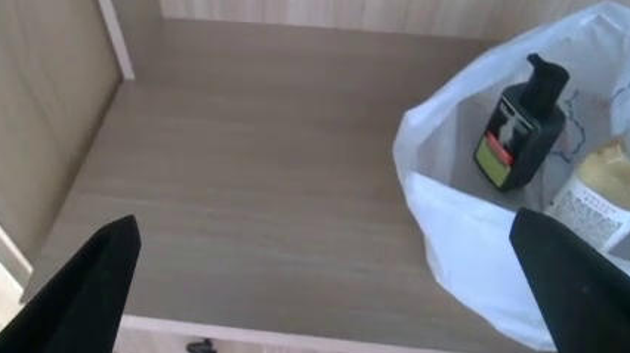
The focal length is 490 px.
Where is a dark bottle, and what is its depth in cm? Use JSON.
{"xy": [525, 123], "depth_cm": 46.2}
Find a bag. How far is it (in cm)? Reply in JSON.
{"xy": [598, 42], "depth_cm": 48.4}
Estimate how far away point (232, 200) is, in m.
0.526
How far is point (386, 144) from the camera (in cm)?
57.6
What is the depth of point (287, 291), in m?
0.464
